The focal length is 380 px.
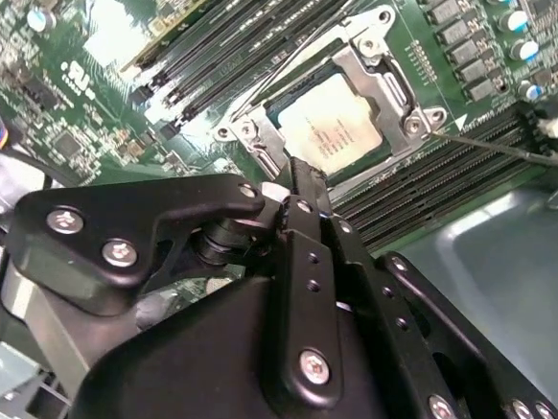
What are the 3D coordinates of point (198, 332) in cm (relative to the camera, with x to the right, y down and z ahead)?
(-1.4, 2.2, 6.7)

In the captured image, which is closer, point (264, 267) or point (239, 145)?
point (264, 267)

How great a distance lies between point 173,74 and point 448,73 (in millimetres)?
133

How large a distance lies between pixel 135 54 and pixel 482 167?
0.619 ft

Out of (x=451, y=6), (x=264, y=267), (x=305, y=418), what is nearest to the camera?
(x=305, y=418)

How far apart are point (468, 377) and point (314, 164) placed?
127 mm

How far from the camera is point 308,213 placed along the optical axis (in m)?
0.121

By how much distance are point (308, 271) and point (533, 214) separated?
0.172m

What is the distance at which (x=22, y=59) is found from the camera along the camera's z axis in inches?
7.13

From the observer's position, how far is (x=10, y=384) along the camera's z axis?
178 millimetres

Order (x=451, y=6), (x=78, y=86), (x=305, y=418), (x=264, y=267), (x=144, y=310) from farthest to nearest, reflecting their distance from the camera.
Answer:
(x=144, y=310)
(x=78, y=86)
(x=451, y=6)
(x=264, y=267)
(x=305, y=418)

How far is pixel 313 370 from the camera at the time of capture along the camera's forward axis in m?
0.062

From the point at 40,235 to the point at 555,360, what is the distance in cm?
17.5

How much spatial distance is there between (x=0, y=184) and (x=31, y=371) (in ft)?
0.407

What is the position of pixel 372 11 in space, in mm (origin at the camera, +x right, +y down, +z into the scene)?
(42, -89, 169)

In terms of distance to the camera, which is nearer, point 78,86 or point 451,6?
point 451,6

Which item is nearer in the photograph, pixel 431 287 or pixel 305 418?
pixel 305 418

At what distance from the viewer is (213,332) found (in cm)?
6.8

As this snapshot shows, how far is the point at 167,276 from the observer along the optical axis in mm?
98

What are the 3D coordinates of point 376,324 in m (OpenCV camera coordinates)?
(0.021, 0.025, 0.084)

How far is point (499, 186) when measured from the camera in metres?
0.212

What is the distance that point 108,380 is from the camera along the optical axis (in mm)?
53

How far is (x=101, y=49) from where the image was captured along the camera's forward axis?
0.179 metres
